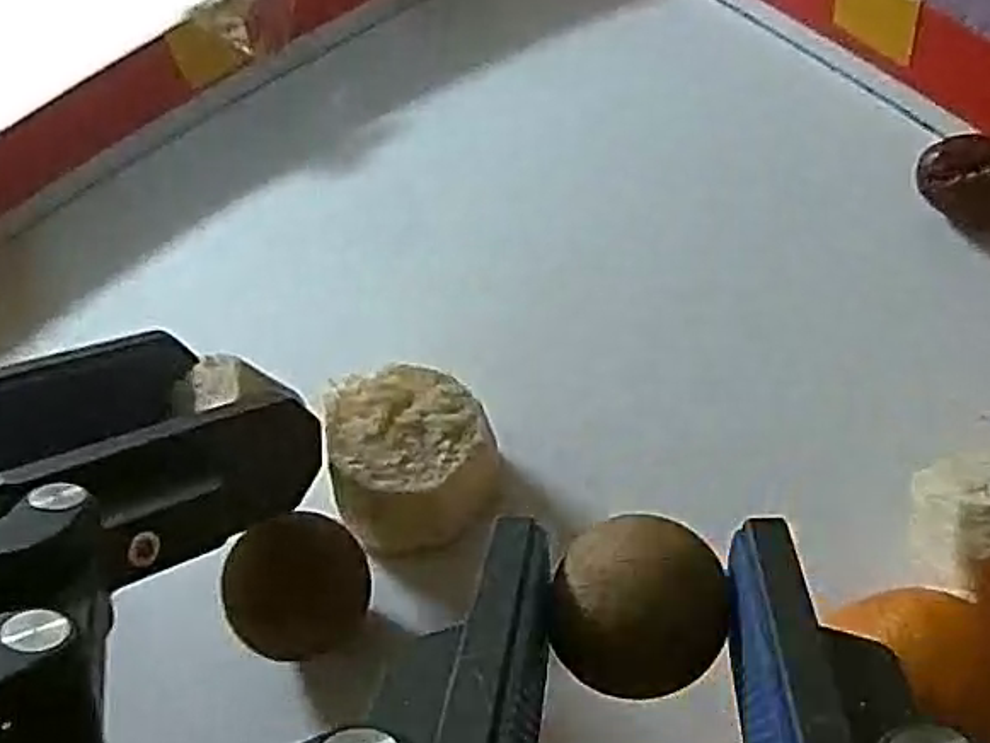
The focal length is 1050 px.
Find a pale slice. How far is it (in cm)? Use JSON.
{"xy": [414, 455], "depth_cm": 16.4}
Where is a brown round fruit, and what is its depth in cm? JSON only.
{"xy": [638, 605], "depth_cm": 11.0}
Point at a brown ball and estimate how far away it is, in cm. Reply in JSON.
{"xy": [295, 587], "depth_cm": 14.7}
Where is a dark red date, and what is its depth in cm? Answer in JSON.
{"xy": [984, 181], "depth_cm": 20.0}
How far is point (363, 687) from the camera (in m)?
0.155
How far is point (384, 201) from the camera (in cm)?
23.3
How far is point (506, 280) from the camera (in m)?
0.212
